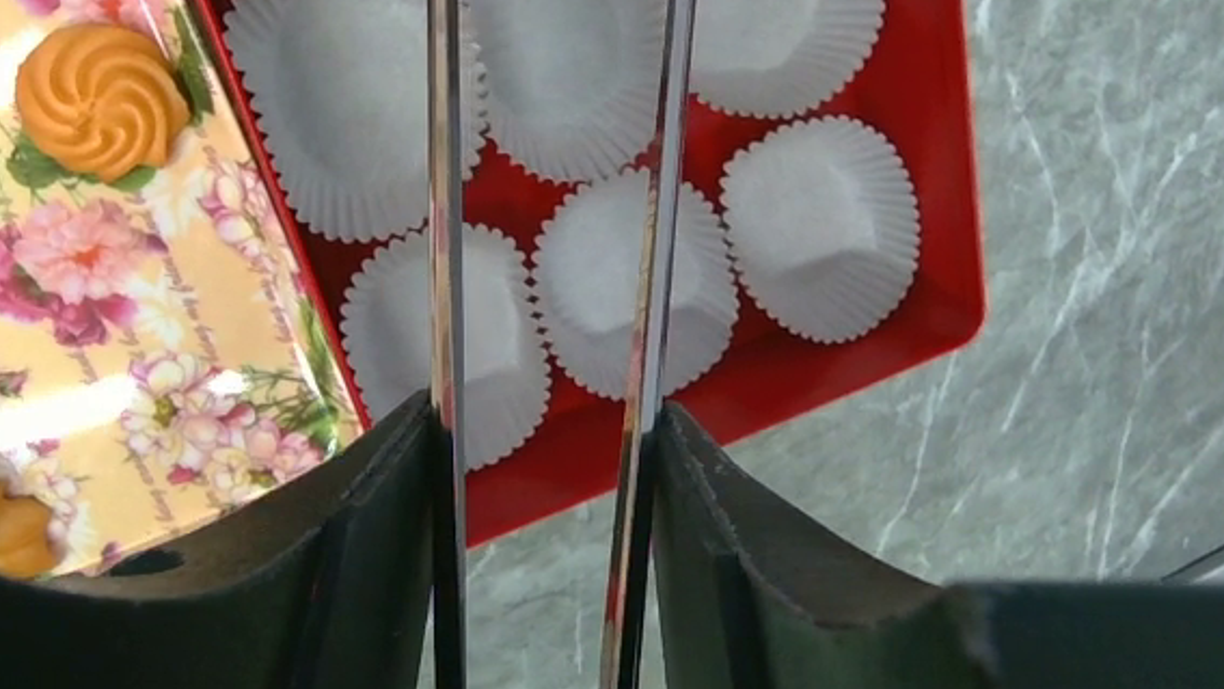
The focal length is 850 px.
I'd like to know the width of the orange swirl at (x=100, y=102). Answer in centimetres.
4.0cm
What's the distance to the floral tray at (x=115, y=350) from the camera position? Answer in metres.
0.254m
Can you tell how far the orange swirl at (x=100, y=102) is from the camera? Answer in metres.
0.222m
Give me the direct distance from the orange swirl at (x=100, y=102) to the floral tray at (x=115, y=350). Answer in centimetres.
7.6cm
